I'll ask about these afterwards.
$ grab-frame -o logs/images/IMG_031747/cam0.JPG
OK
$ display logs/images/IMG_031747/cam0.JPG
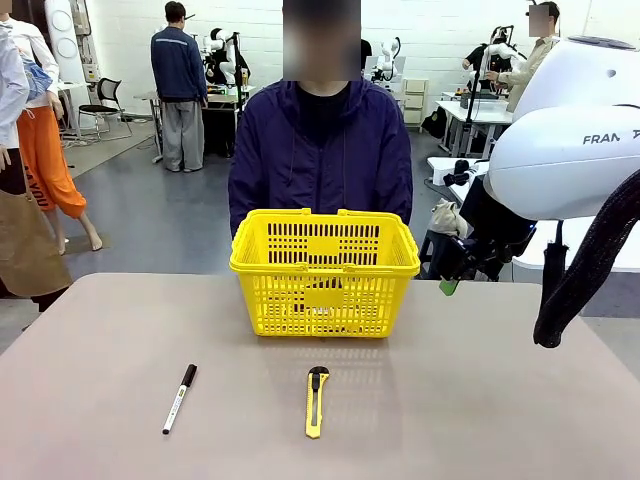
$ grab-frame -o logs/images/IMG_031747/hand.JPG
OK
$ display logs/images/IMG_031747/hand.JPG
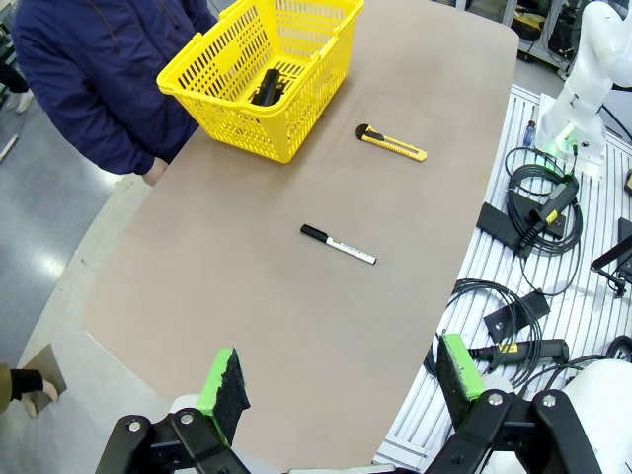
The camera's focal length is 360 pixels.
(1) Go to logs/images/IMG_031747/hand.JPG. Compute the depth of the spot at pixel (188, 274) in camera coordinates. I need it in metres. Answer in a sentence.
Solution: Seen from the camera, the spot at pixel (188, 274) lies at a depth of 0.600 m.
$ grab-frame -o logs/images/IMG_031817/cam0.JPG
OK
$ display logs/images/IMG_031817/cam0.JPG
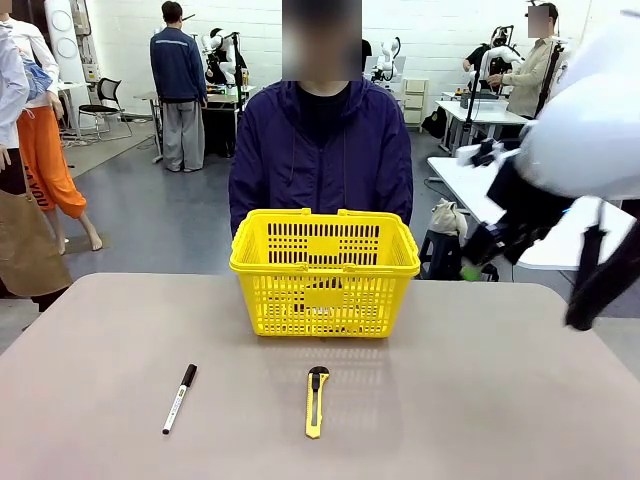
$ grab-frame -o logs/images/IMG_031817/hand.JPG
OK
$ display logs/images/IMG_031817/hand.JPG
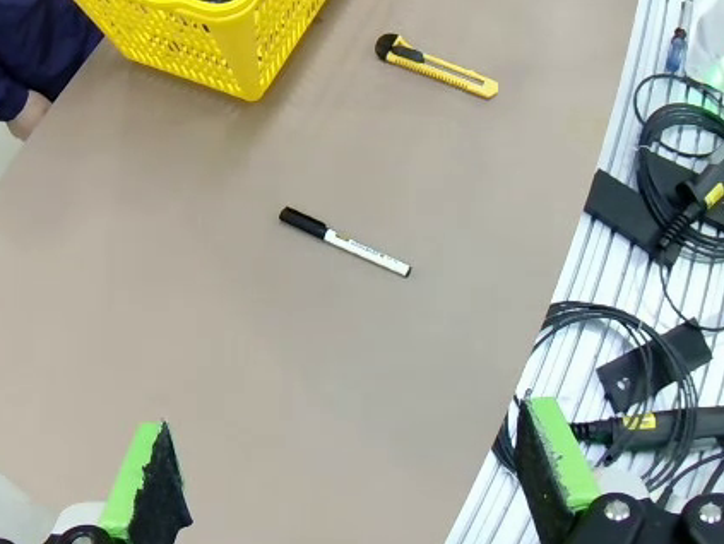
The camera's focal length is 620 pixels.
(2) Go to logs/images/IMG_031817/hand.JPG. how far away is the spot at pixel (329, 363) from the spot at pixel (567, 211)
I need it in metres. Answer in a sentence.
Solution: The vector from the spot at pixel (567, 211) to the spot at pixel (329, 363) has a length of 0.280 m.
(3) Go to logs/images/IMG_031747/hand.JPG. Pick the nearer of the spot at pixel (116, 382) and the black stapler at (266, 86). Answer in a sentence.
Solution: Of the two, the spot at pixel (116, 382) and the black stapler at (266, 86), the one nearest the camera is the black stapler at (266, 86).
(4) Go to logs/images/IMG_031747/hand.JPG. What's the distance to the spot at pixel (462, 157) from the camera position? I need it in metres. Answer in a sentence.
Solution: The camera is separated from the spot at pixel (462, 157) by 0.637 m.
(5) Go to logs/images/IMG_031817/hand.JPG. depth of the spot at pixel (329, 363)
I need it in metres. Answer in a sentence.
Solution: Looking through the camera, the spot at pixel (329, 363) is about 0.557 m away.
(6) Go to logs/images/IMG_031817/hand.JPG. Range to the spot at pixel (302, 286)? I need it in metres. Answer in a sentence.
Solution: The spot at pixel (302, 286) appears at a camera distance of 0.580 m.
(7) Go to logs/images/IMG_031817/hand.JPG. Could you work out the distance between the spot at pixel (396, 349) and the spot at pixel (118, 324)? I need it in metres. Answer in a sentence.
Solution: As the crow flies, the spot at pixel (396, 349) to the spot at pixel (118, 324) is 0.267 m.
